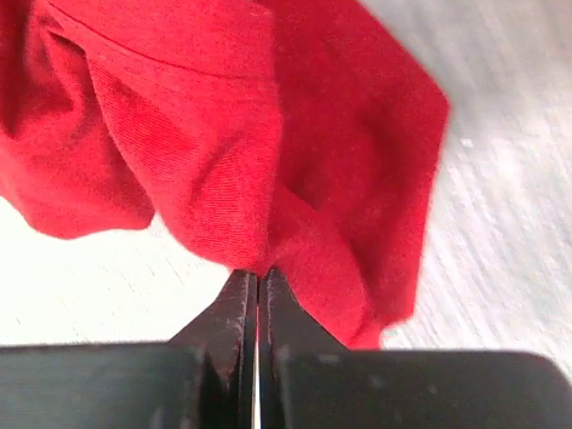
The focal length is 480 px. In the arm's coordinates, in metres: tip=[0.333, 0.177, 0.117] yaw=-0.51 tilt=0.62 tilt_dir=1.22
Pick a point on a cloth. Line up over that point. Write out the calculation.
Cloth: at (207, 32)
Going straight down, the gripper lands at: (286, 205)
Error right in the image ≈ -0.012 m
Error up in the image ≈ 0.070 m
Image right, in the arm's axes = (cos(yaw), sin(yaw)) = (cos(-0.51), sin(-0.51)) = (0.873, -0.488)
Image up, in the arm's axes = (-sin(yaw), cos(yaw)) = (0.488, 0.873)
Move = error right × image right + error up × image up = -0.012 × (0.873, -0.488) + 0.070 × (0.488, 0.873) = (0.024, 0.067) m
Target = tip + move = (0.333, 0.177) + (0.024, 0.067) = (0.357, 0.244) m
Distance to move = √(0.024² + 0.067²) = 0.071 m
Lined up to begin with (within 0.02 m)? 0.071 ≥ 0.02, so no
